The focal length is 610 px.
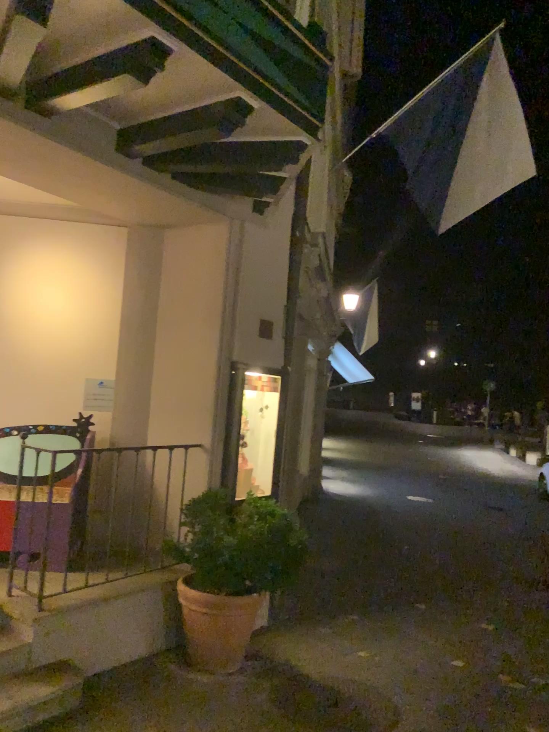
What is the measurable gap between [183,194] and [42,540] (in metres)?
2.44

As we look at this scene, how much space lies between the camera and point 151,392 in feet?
15.3

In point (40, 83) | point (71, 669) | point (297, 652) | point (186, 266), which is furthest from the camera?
point (186, 266)

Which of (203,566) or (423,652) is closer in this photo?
(203,566)

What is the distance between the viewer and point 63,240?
479 cm

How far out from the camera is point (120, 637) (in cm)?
362

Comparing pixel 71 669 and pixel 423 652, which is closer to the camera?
pixel 71 669

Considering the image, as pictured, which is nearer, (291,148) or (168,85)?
(168,85)

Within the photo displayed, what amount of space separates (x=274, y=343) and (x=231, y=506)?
4.32 feet

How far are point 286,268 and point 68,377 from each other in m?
1.90

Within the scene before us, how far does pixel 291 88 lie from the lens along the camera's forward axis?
10.4 ft

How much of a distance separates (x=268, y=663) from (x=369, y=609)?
4.75 feet

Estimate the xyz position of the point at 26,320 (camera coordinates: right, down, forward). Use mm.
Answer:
(-1937, -296, 4762)

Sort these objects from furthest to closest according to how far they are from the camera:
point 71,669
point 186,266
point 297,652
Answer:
point 186,266 > point 297,652 > point 71,669

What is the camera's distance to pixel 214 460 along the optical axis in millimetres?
4309

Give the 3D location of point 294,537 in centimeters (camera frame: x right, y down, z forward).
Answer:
(13, 110, 373)

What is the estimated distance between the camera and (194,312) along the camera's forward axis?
443 centimetres

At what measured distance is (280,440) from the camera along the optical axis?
475cm

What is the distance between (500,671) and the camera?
403 centimetres

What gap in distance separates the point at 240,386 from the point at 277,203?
145 cm

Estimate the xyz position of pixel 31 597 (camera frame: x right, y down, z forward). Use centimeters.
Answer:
(-134, 133, 338)

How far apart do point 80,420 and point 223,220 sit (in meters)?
1.84

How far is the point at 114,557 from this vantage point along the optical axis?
4340 mm
